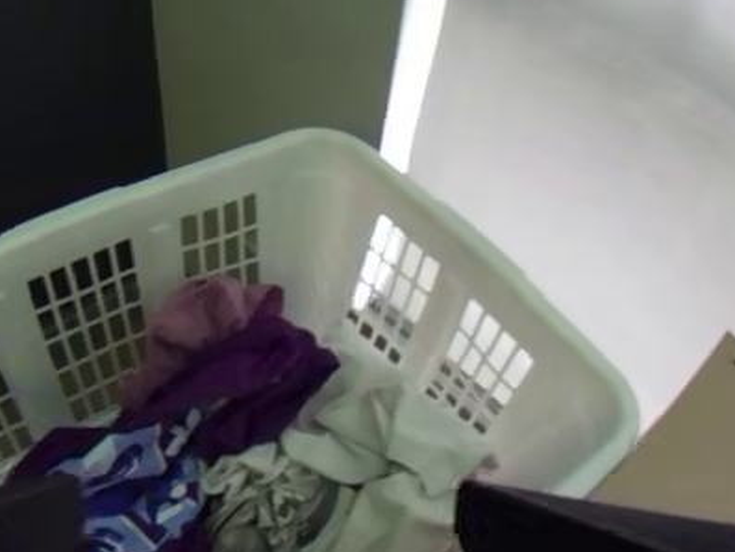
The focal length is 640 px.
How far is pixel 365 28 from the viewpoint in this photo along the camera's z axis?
27.21 inches

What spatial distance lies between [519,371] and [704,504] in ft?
0.62

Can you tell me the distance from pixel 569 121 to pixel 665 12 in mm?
156

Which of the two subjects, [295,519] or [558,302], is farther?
[558,302]

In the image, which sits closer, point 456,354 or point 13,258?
point 13,258

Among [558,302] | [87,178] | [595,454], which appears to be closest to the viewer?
[595,454]

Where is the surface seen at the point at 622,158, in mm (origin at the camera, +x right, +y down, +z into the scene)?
(241, -112, 560)

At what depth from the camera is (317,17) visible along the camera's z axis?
73.6 centimetres

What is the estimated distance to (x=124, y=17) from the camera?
96.8 centimetres

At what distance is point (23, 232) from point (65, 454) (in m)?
0.19

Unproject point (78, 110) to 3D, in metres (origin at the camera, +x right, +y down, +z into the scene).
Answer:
(-0.494, -0.301, 1.012)

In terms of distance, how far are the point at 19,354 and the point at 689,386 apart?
21.82 inches

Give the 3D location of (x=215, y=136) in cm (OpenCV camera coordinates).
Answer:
(-25.1, -24.0, 104.3)

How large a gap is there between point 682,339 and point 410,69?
1.339 ft

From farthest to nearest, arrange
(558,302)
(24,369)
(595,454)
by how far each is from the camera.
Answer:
(558,302) > (24,369) > (595,454)

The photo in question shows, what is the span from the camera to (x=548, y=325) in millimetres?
477

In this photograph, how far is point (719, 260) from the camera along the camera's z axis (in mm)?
527

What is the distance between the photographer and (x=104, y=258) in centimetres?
51.4

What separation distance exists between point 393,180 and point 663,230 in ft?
0.86

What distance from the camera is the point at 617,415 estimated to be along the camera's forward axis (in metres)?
0.43

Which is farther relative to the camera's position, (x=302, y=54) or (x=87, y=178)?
(x=87, y=178)

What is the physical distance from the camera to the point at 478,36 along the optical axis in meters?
0.62

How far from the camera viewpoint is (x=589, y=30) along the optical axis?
20.47 inches
